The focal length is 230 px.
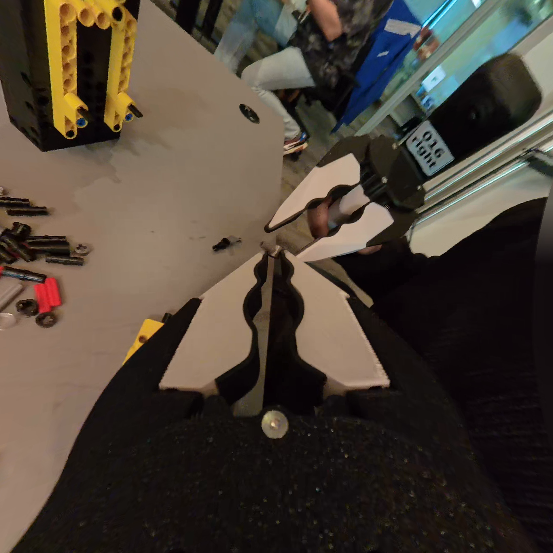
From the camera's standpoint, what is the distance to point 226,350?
7.3 centimetres

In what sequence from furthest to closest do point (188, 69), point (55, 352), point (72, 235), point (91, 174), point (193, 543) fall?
point (188, 69)
point (91, 174)
point (72, 235)
point (55, 352)
point (193, 543)

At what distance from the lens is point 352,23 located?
1.181 meters

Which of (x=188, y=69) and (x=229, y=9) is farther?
(x=229, y=9)

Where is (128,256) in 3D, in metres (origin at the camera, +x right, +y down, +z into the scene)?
(-0.100, -0.013, 0.156)

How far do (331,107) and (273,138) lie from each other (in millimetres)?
1751

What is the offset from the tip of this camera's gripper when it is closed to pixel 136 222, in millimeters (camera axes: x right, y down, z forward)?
(-102, -25, 17)

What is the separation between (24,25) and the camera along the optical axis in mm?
101

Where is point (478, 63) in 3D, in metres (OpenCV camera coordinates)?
(3.168, -3.344, 3.638)

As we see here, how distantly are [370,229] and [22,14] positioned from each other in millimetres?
216

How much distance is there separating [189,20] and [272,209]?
148.5cm

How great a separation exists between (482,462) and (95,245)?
270 mm

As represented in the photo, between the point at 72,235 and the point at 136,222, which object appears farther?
the point at 136,222

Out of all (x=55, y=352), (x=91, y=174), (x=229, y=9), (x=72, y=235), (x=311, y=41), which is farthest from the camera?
(x=229, y=9)

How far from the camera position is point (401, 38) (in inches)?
59.15

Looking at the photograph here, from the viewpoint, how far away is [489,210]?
2027mm

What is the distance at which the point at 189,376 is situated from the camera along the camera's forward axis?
6.6cm

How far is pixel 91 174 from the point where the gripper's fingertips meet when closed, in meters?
0.143

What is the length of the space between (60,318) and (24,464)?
0.205 feet

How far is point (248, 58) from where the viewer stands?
88.65 inches

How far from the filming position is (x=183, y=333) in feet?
0.260

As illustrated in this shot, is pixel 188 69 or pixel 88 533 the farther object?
pixel 188 69

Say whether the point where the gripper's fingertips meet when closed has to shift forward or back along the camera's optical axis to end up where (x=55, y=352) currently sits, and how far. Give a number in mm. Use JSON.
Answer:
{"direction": "back", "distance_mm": 36}

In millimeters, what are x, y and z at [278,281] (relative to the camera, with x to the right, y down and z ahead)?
(2, 7, 294)

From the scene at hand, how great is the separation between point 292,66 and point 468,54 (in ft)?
14.103

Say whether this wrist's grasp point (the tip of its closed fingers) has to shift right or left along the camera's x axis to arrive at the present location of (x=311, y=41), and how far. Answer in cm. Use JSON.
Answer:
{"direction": "right", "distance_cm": 19.5}

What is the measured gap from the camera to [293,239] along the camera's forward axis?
1.474m
